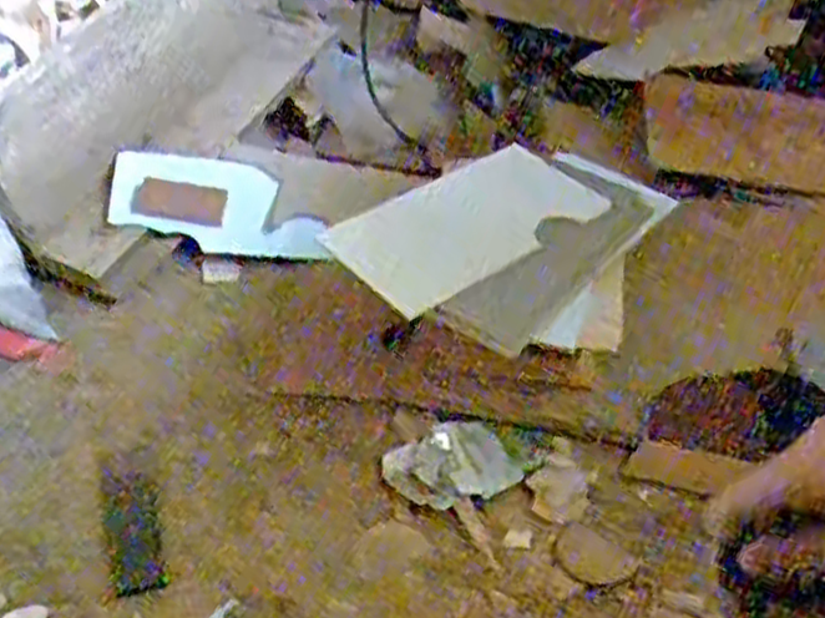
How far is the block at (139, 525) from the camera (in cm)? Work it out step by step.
Opposite edges: (111, 468), (126, 597)
Real size ≈ 11.2 cm
Size in the image = sqrt((126 - 111)^2 + (597 - 468)^2) = 130 px
Focal length ≈ 920 px
Depth = focal length * real size / size in the image = 920 * 11.2 / 130 = 79.3 cm
